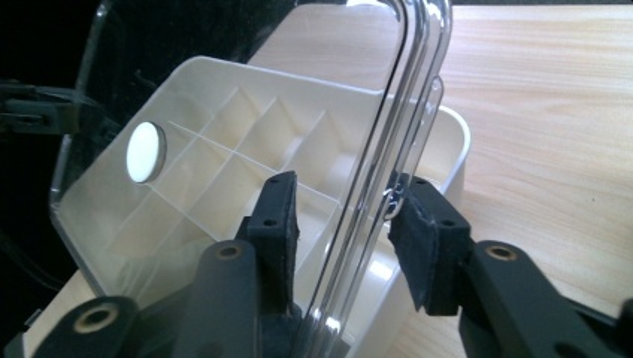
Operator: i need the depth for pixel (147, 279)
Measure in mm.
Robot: Roughly 207 mm
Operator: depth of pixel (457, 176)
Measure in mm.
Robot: Roughly 160 mm
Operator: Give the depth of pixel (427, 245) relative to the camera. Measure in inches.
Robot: Roughly 3.0 in
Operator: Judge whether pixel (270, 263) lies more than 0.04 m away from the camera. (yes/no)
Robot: Yes
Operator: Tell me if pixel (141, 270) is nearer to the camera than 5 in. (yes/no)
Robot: No
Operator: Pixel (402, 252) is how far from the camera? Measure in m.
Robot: Roughly 0.092 m
